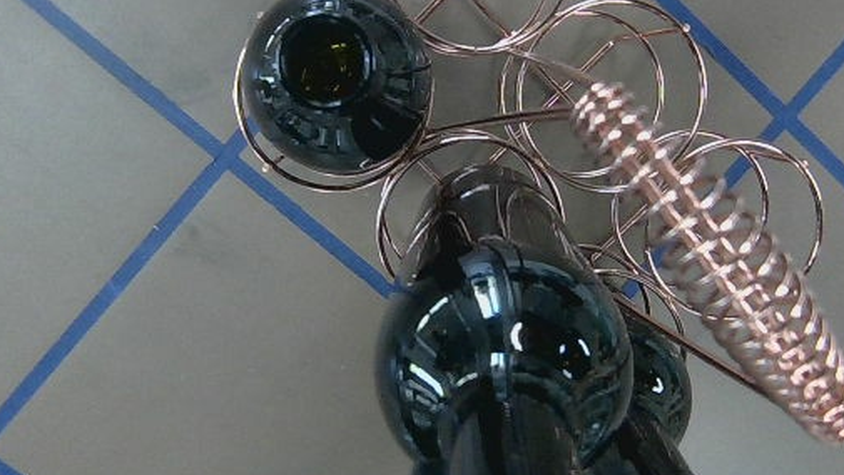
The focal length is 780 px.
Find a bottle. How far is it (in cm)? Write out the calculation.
Position in the image: (358, 40)
Edge pixels: (261, 130), (414, 28)
Span in pixels = √((414 - 261)² + (130 - 28)²) = 184 px
True span ≈ 7.0 cm
Depth = focal length × true span / span in pixels = 780 × 7.0 / 184 = 29.7 cm
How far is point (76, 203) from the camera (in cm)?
45.0
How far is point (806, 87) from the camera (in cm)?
47.1
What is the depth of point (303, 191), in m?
0.459
